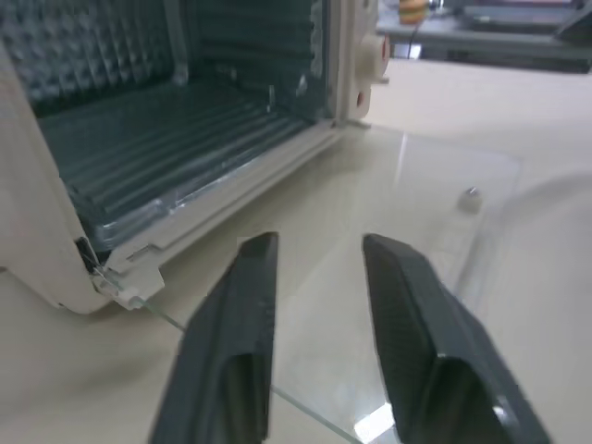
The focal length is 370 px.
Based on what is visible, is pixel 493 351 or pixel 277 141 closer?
pixel 493 351

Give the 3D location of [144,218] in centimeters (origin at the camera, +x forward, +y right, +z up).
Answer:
(19.4, -8.0, 0.2)

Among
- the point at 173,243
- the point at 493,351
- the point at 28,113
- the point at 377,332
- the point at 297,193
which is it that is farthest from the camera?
the point at 297,193

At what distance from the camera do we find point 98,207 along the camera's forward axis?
0.206 meters

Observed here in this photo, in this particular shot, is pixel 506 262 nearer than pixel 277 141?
Yes

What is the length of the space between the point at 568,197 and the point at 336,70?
20.7 centimetres

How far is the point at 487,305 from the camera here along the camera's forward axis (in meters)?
0.184

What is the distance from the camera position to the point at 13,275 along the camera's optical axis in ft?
0.682

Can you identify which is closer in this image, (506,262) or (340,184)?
(506,262)

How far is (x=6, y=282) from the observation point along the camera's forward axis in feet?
0.669

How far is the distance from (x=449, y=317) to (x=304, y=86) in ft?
1.014

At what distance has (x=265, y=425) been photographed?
0.066 m

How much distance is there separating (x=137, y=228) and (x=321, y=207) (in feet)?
0.414

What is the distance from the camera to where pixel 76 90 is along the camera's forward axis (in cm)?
32.8

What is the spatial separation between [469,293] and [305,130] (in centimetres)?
18.5

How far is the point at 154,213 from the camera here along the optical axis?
19.8cm

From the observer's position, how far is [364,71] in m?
0.321

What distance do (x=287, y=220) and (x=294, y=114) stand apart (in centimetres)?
14.2

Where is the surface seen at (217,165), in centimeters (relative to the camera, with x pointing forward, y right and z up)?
(25.5, -5.5, 4.1)

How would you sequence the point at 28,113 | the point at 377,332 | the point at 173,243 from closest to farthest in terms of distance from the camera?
1. the point at 377,332
2. the point at 28,113
3. the point at 173,243

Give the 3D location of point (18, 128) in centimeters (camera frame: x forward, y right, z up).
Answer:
(13.2, -10.2, 3.5)

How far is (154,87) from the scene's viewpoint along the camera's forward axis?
1.245 ft

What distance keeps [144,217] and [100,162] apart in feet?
0.307
